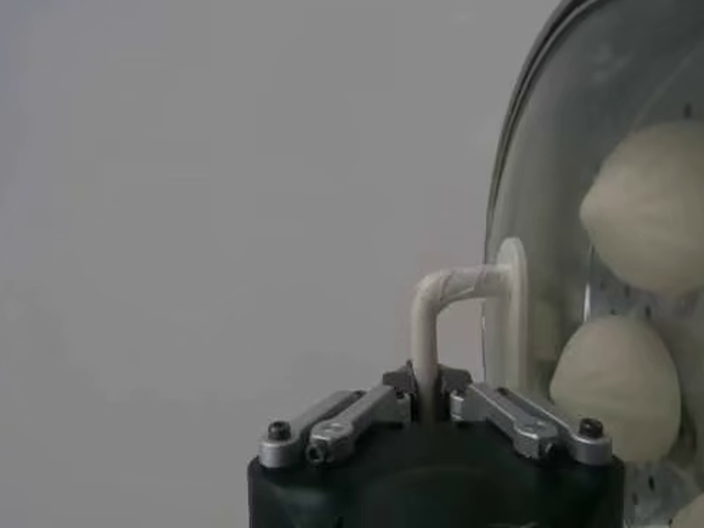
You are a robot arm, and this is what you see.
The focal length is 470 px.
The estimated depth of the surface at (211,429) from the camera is 48.2 cm.
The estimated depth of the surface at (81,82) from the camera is 51.8 cm.
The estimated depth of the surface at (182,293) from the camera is 49.5 cm.
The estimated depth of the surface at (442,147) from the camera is 50.8 cm.
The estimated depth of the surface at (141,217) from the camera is 50.3 cm.
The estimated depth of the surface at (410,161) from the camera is 50.7 cm.
